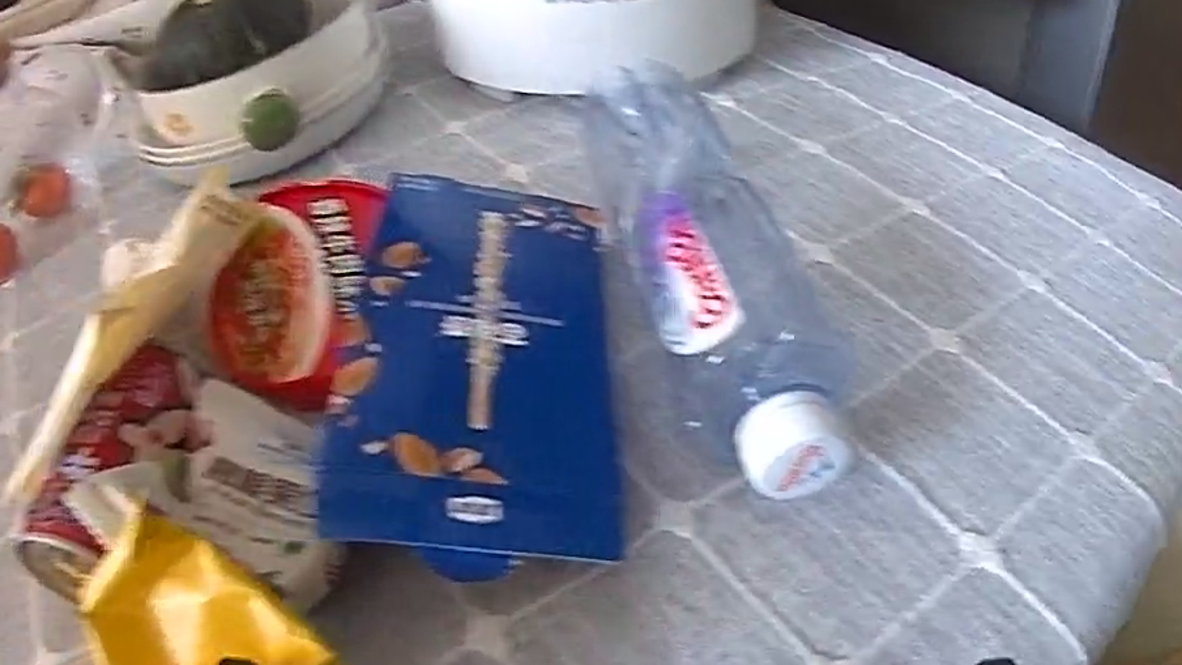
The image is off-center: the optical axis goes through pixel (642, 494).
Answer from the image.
Tell me the coordinates of the red noodle cup in the camera's frame of reference, where the axes are x right, y down, z forward, in millimeters.
(-134, -60, 303)

What translation vector, in millimeters, points from the camera to the yellow wrapper? Axes: x right, y down, z forward.
(-107, 47, 180)

Determine the 3D coordinates of the squash in the camera frame, defined as x right, y down, z forward, and express them in millimeters.
(-215, -234, 370)

